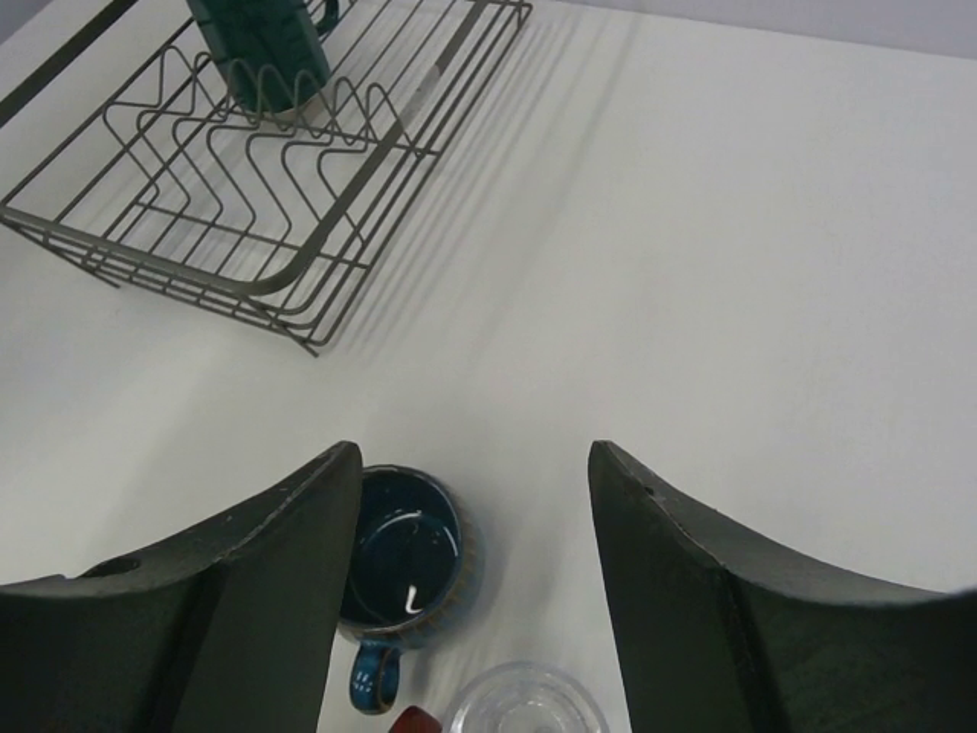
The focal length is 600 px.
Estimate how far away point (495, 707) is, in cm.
28.1
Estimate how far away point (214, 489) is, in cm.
35.0
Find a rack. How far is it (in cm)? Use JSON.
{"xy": [260, 217], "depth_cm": 44.7}
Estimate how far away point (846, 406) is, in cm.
33.6
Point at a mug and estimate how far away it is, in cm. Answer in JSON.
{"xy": [419, 561], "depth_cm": 31.3}
